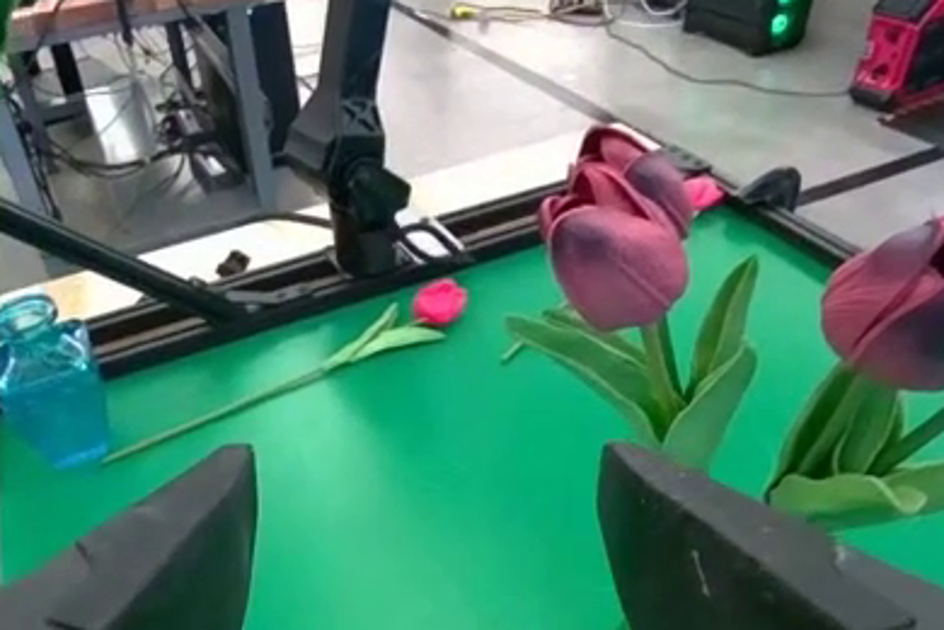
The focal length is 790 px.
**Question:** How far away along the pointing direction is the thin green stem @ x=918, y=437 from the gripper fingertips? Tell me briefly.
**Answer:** 10cm from the fingertips.

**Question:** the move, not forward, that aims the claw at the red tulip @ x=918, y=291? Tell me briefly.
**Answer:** Roughly 10cm to the right and 1cm up.

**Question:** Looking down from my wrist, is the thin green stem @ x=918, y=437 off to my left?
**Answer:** Nope

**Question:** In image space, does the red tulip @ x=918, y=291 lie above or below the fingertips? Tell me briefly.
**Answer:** In the frame, the red tulip @ x=918, y=291 is above the fingertips.

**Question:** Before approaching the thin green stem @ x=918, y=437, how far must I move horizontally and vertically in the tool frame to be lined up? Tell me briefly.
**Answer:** Move the gripper 14cm to the right and 4cm down.

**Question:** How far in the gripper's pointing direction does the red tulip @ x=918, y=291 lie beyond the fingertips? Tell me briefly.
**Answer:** 5cm forward.

